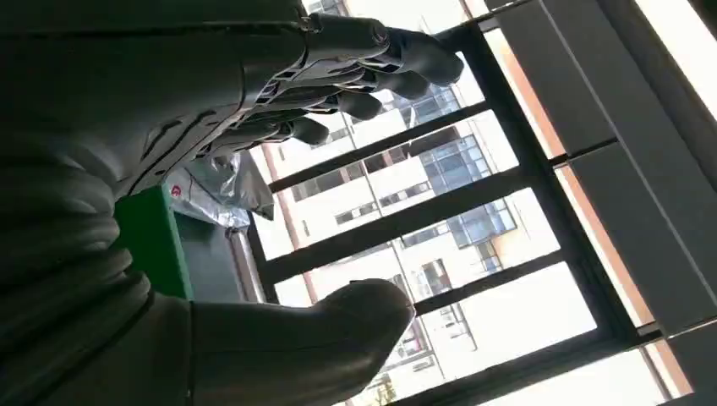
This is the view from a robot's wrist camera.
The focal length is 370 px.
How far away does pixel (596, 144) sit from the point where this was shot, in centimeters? 198 centimeters
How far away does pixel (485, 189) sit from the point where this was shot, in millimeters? 2131 millimeters
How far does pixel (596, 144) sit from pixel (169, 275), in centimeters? 222 centimeters
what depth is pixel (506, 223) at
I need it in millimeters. 2081 millimeters
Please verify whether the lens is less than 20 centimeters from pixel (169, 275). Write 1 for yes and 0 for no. 0
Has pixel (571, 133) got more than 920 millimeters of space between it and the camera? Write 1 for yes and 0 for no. 1
